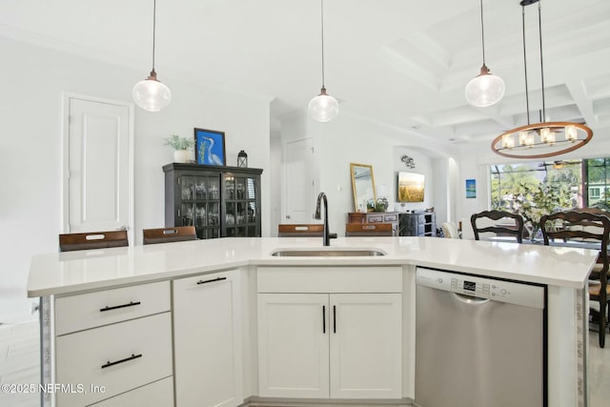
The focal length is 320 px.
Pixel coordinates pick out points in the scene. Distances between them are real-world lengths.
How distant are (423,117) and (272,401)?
6.37 metres

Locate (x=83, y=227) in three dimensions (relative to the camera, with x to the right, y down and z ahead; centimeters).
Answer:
(-227, 24, 325)

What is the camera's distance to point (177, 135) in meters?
3.93

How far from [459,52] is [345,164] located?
2493mm

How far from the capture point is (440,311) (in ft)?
4.99

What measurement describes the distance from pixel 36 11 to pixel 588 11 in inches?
197

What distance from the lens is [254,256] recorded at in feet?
5.69

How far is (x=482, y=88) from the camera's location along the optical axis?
2.22 metres

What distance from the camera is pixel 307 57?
3520 millimetres

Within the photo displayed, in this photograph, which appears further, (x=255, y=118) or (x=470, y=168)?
(x=470, y=168)

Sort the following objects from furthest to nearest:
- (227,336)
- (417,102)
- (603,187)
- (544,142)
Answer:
(603,187), (417,102), (544,142), (227,336)

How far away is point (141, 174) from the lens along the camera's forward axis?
144 inches

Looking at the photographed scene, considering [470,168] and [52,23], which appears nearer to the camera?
[52,23]

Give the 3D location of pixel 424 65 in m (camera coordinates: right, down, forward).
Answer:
(1.56, -1.80, 4.12)

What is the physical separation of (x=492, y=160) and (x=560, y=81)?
481 centimetres

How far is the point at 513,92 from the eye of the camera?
449cm

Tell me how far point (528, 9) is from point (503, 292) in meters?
3.07

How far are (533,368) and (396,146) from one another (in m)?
6.37

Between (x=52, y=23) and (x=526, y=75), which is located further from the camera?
(x=526, y=75)

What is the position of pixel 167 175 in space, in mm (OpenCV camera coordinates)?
(-1626, -326, 3744)

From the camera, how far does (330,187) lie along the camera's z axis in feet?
18.2

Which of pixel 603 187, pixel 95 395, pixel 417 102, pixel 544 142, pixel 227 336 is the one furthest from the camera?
pixel 603 187

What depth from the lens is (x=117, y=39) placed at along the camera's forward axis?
3096 mm
